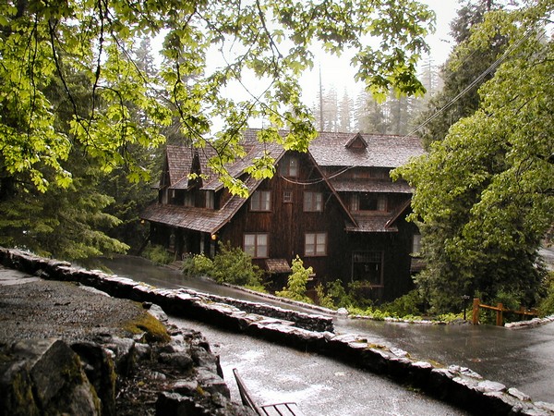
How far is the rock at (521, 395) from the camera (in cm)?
709.6
